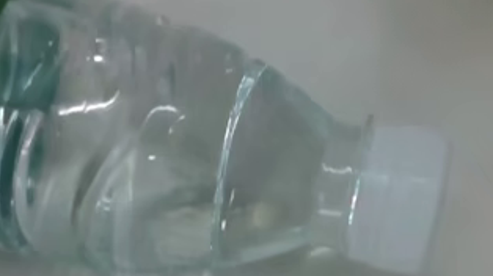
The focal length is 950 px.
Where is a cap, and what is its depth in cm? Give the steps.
Location: (402, 174)
Edge pixels: (382, 268), (414, 127)
Size in pixels = sqrt((414 - 382)^2 + (268 - 127)^2) = 145 px
Actual size: about 3.1 cm
Depth = focal length * actual size / size in pixels = 950 * 3.1 / 145 = 20.3 cm
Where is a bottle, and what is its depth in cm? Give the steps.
Location: (49, 123)
Edge pixels: (75, 261), (128, 6)
Size in pixels = sqrt((128 - 75)^2 + (261 - 6)^2) = 260 px
Actual size: about 5.7 cm
Depth = focal length * actual size / size in pixels = 950 * 5.7 / 260 = 20.8 cm
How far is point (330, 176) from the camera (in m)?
0.20
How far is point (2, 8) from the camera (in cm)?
20.0
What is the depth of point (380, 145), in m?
0.20
